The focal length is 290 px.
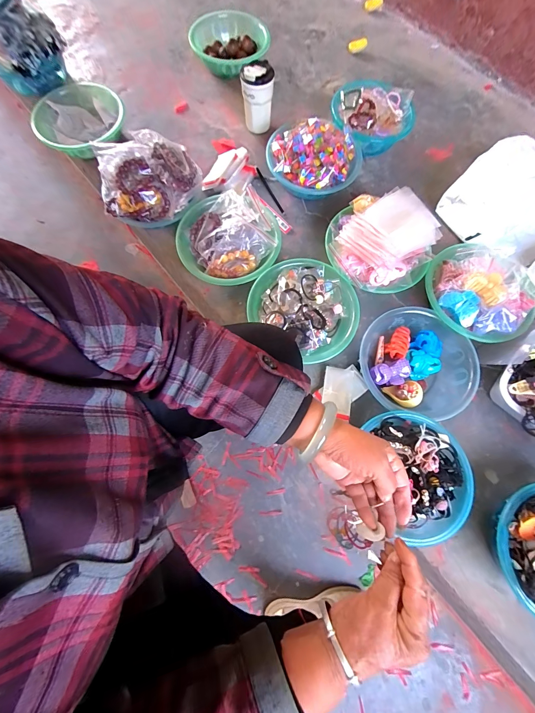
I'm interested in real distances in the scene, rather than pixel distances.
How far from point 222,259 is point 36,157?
1.013m

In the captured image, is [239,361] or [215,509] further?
[215,509]

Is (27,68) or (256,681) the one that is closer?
(256,681)

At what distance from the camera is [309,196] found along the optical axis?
0.751 metres

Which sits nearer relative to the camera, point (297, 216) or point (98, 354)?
point (98, 354)

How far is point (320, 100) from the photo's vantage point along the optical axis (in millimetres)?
928

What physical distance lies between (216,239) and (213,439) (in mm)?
509

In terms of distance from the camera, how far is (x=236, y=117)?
87.6 cm

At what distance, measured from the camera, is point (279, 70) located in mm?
868

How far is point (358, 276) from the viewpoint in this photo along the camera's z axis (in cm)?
65.7

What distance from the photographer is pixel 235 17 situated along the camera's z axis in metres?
0.890

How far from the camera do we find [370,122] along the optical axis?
0.753m

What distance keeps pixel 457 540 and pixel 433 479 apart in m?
0.171

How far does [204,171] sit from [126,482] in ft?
2.868

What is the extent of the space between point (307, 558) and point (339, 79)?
1412 millimetres

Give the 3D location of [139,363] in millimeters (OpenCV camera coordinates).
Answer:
(-126, 7, 286)

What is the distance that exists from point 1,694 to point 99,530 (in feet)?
0.295

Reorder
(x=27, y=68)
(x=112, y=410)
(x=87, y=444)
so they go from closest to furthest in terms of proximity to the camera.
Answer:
(x=87, y=444) → (x=112, y=410) → (x=27, y=68)

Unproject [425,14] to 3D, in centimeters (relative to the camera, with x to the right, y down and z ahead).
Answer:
(52.5, -113.9, 97.3)

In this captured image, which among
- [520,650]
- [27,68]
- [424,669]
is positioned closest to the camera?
[520,650]

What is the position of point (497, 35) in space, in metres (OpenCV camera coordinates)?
(0.672, -0.939, 0.855)

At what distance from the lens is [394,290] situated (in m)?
0.639

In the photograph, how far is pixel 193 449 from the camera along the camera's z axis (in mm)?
477
